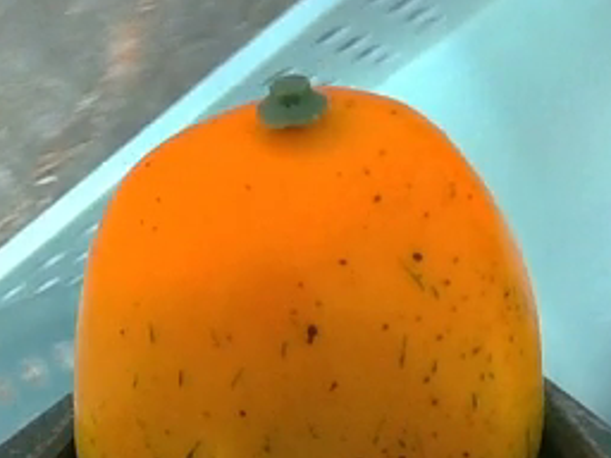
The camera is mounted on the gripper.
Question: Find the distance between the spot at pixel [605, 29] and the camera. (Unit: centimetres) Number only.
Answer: 24.7

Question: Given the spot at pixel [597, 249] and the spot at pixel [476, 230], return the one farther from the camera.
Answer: spot at pixel [597, 249]

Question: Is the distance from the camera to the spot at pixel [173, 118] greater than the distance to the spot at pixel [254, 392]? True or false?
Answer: True

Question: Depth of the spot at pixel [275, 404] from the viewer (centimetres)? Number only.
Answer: 9.1

